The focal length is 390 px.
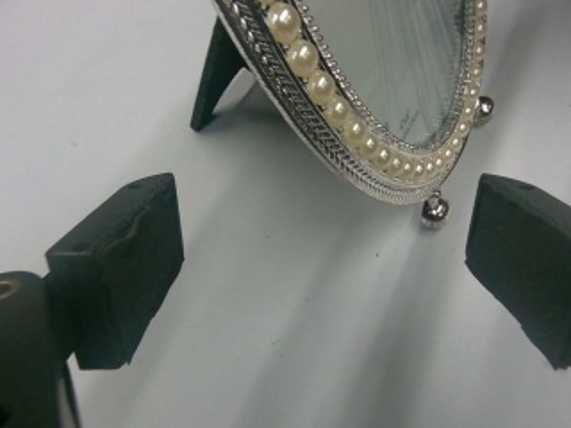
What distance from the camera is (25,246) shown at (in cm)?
17.5

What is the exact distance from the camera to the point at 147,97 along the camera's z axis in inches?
8.48

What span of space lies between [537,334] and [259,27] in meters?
0.087

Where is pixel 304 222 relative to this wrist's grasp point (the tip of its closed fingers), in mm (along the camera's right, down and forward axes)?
(-2, 8, 51)

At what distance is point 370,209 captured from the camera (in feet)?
0.514

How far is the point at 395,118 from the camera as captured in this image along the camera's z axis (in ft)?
0.373

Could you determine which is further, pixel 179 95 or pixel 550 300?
pixel 179 95

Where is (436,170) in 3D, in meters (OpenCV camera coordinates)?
(0.051, -0.015, 0.128)

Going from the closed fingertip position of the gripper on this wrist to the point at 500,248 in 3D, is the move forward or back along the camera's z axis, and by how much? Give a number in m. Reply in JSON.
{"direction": "back", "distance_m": 0.020}

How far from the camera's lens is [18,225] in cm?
18.2

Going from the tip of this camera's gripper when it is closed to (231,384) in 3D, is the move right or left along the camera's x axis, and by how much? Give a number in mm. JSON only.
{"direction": "left", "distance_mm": 27}

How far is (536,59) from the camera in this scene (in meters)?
0.184

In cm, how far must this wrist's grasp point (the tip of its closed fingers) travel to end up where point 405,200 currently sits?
3.3

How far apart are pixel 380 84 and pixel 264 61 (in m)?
0.040

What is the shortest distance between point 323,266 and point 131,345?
3.30 inches

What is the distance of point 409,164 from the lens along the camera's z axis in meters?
0.117

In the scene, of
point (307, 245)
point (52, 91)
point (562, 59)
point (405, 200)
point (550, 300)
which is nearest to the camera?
point (550, 300)

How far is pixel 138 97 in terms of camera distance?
217 millimetres

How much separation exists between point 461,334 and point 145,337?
111 mm

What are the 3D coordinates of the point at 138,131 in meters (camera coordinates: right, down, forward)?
(-0.075, -0.043, 0.202)

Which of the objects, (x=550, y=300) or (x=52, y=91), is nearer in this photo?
(x=550, y=300)

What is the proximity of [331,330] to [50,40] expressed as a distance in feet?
0.868

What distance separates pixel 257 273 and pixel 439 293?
0.067 m

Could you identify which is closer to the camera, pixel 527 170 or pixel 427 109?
pixel 427 109

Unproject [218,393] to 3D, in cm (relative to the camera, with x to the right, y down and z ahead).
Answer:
(-2.2, 6.0, 13.0)

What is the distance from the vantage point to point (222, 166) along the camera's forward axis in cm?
18.1

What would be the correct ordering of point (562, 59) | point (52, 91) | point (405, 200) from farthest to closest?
1. point (52, 91)
2. point (562, 59)
3. point (405, 200)
